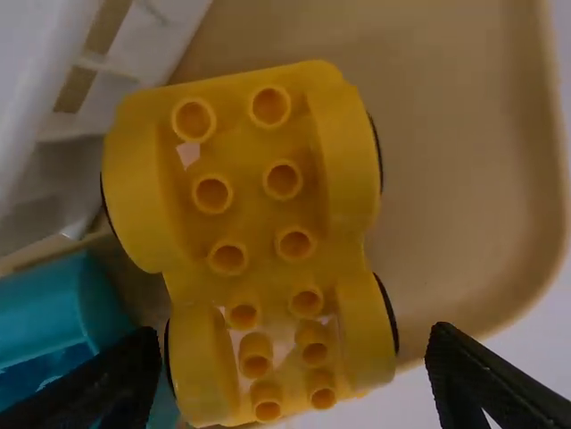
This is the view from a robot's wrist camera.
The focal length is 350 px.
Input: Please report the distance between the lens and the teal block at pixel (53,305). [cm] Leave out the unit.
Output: 8.7
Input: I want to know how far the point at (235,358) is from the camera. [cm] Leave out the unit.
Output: 9.5
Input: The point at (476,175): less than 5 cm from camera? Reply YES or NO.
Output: NO.
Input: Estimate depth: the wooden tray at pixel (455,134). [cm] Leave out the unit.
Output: 10.4
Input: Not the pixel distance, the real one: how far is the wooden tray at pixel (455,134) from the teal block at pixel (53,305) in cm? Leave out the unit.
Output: 12.0
